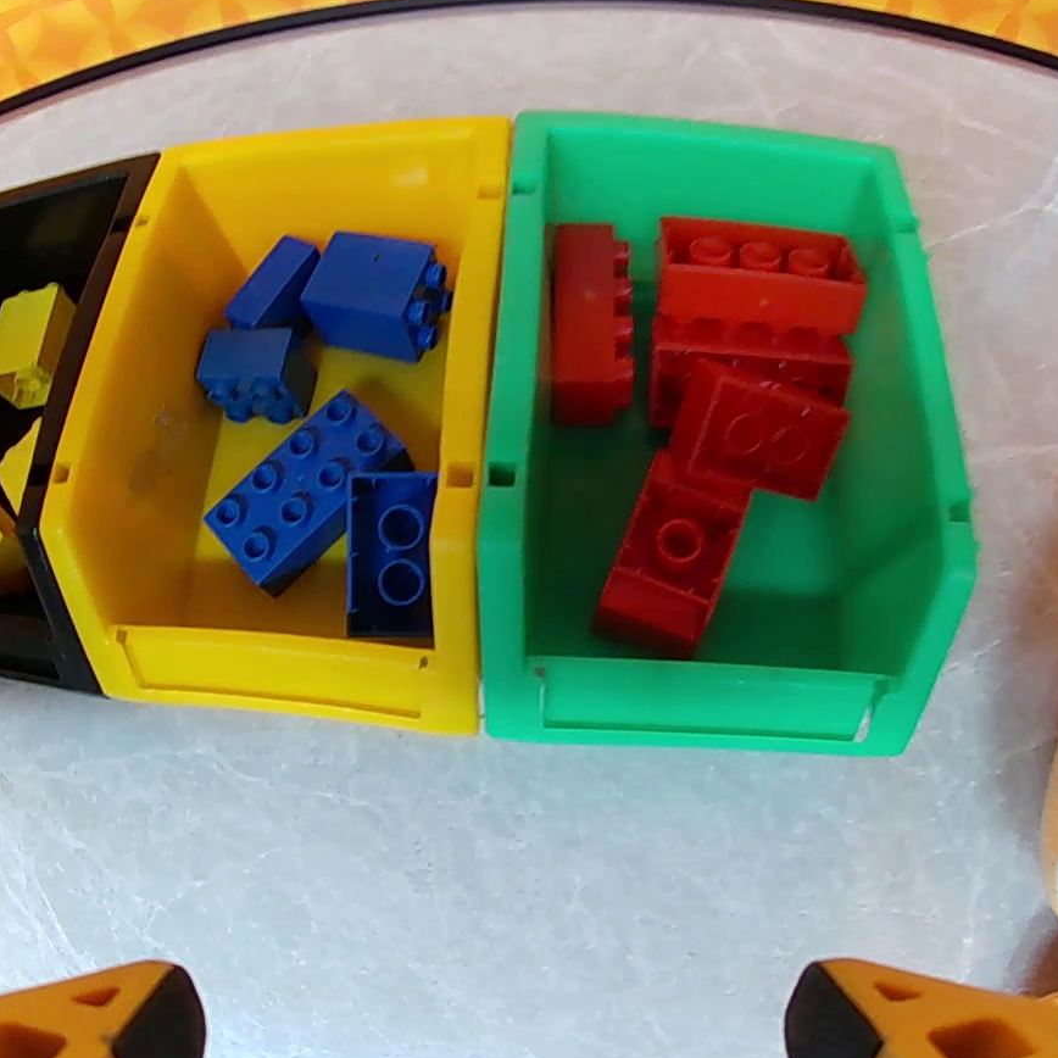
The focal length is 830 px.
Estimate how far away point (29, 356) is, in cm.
27.5
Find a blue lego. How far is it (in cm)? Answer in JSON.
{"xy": [285, 513], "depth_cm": 25.3}
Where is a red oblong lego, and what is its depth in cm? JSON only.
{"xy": [718, 271], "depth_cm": 22.0}
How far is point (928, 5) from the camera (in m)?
0.310
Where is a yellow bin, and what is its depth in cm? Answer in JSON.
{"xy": [426, 188], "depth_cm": 24.2}
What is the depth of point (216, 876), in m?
0.252
